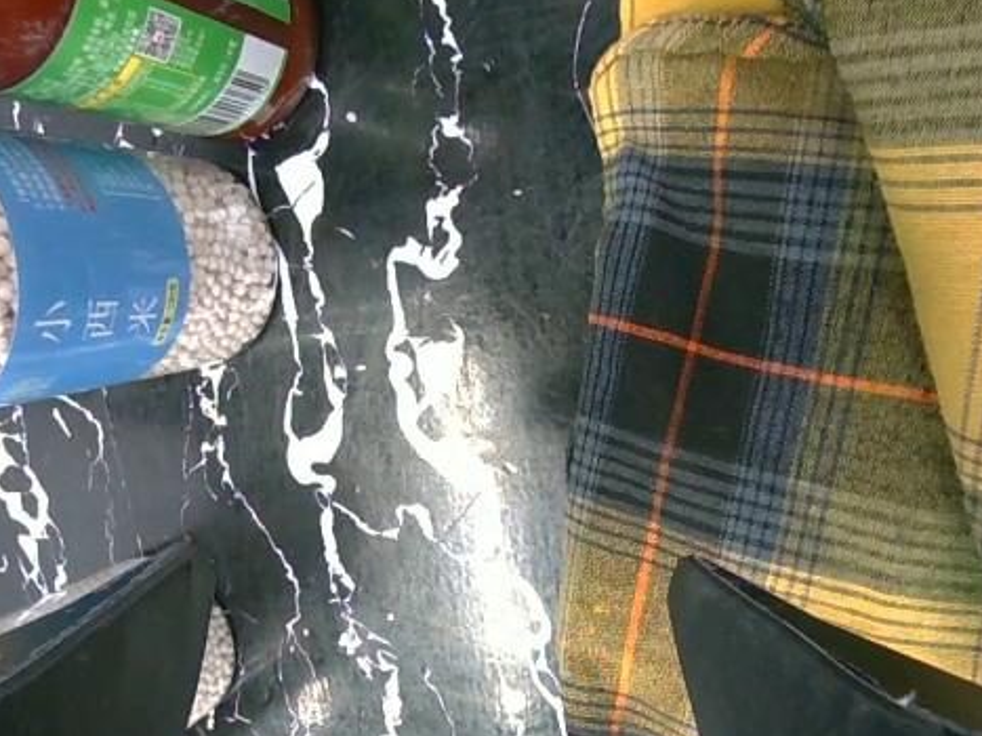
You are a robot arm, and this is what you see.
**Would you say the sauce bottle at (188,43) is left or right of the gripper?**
Left

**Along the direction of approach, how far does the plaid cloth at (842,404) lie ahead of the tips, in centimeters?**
3.0 centimeters

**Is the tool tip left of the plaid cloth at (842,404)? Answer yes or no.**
Yes

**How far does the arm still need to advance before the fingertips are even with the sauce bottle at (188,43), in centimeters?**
9.6 centimeters

